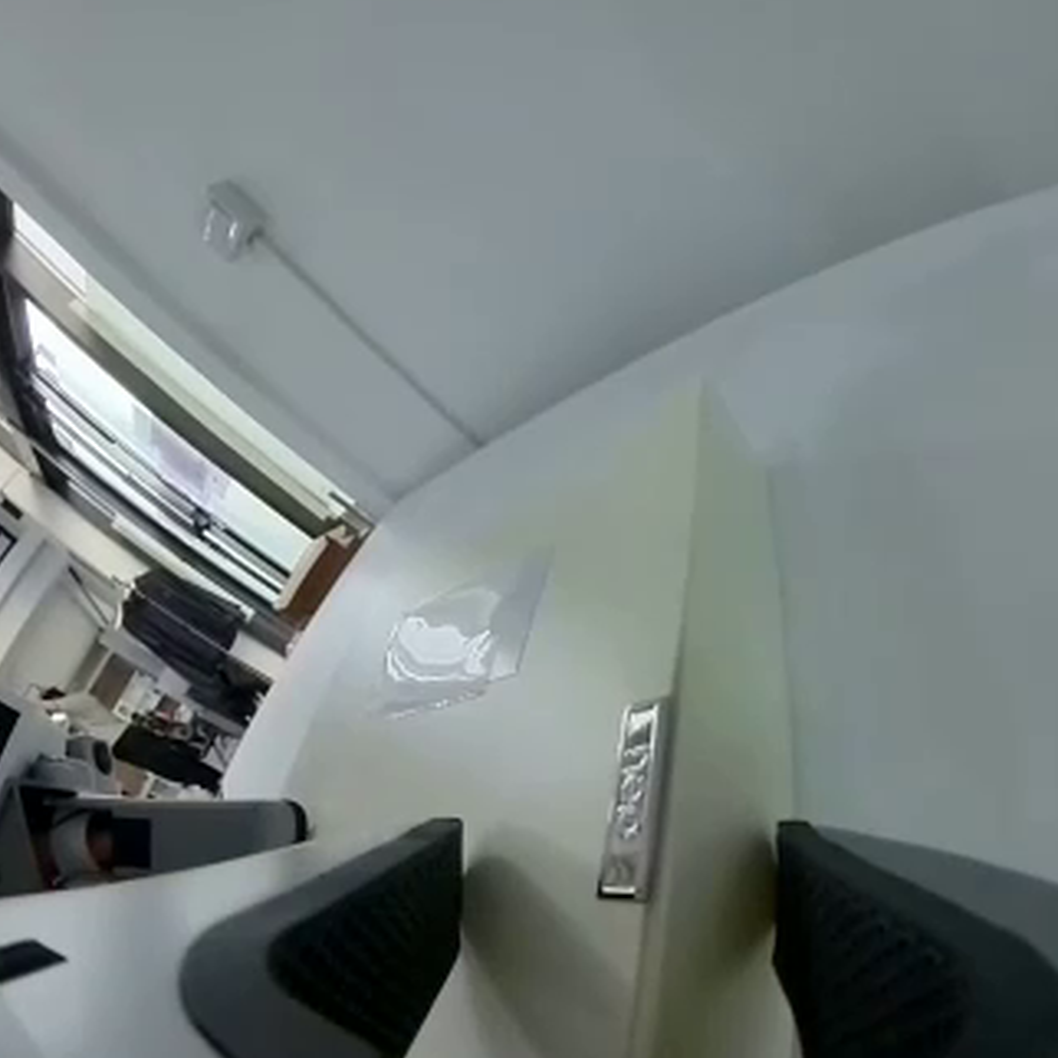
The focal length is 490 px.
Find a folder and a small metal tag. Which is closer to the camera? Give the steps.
Folder: at (543, 691), depth ≈ 11.5 cm
Small metal tag: at (632, 793), depth ≈ 9.1 cm
Comparison: 9.1 < 11.5
Closer: small metal tag
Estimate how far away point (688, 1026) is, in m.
0.068
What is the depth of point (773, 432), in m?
0.255
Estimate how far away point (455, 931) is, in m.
0.089
